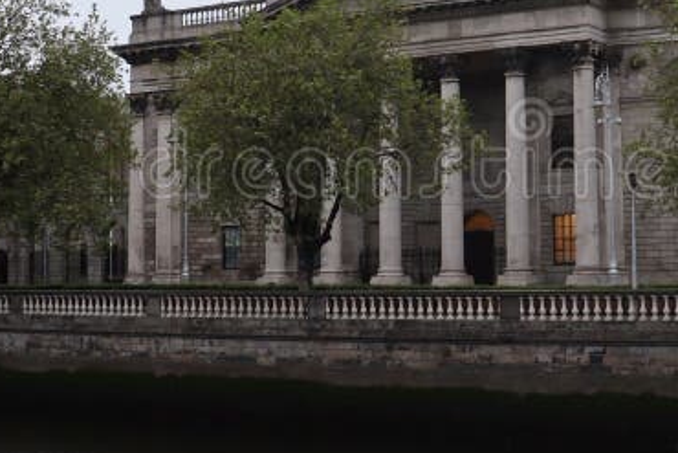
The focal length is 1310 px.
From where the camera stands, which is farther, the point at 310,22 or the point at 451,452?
the point at 310,22

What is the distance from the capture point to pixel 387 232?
46.5m

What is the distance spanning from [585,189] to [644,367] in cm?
1937

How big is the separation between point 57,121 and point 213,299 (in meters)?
10.5

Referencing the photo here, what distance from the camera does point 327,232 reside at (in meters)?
34.9

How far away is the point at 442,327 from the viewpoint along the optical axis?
26578 mm

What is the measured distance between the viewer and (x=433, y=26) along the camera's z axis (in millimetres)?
45822

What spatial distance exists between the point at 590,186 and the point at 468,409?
62.1 feet

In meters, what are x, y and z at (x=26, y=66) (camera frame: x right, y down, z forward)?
(-8.88, -4.55, 37.60)

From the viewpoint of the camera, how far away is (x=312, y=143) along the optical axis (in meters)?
34.2

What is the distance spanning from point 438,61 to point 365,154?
11374 millimetres

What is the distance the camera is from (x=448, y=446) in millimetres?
25188

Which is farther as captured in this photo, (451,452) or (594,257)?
(594,257)

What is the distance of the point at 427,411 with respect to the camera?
26257 mm

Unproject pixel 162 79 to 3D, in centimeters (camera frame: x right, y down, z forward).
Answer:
(-709, -590, 5278)

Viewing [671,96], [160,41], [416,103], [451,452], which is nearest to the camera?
[451,452]

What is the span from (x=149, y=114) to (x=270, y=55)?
21.4m

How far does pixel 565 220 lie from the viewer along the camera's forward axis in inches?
1841

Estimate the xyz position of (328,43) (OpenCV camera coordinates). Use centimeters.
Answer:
(-28, -501, 3556)

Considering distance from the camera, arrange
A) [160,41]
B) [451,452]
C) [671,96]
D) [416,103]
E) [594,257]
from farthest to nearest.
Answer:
[160,41], [594,257], [416,103], [671,96], [451,452]

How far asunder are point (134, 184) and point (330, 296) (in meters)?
27.9

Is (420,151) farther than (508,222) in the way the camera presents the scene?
No

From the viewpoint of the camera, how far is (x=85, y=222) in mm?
37706
